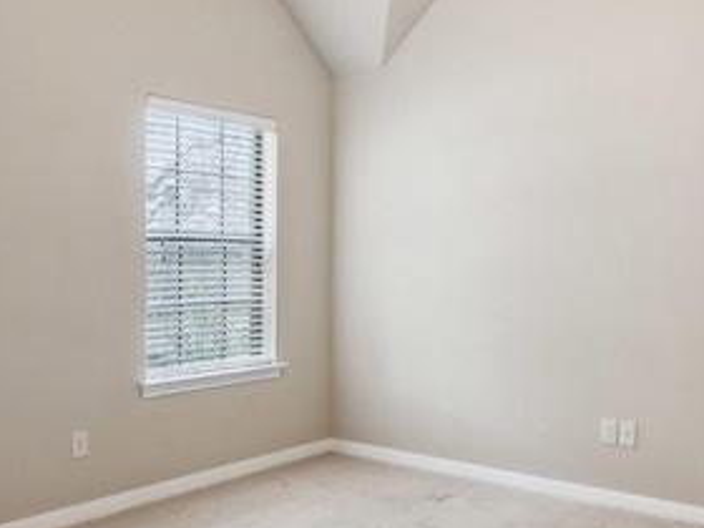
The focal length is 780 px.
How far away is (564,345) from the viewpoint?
395 centimetres

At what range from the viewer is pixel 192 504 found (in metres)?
3.92

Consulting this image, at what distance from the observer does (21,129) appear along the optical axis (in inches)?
138

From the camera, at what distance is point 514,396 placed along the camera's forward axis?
13.6 ft

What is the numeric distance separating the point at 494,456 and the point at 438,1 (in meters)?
2.58

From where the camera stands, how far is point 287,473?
4445mm

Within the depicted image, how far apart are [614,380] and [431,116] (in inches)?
71.1

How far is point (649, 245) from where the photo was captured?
365 cm

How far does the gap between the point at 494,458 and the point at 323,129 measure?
2.25 meters

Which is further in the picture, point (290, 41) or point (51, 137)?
point (290, 41)

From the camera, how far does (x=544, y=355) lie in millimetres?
4025

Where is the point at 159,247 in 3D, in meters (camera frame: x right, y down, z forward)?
(-0.99, -0.08, 4.13)

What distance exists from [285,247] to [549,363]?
1.70 metres

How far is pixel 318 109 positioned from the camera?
4.89 metres

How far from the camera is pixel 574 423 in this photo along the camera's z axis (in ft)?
12.8

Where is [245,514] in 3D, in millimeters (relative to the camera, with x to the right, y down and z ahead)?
(-503, 1199, 3751)

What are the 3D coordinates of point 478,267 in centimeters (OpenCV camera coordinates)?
(71, 2, 430)

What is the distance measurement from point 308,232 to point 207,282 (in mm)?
769

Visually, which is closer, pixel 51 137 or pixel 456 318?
pixel 51 137

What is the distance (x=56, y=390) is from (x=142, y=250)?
790 millimetres
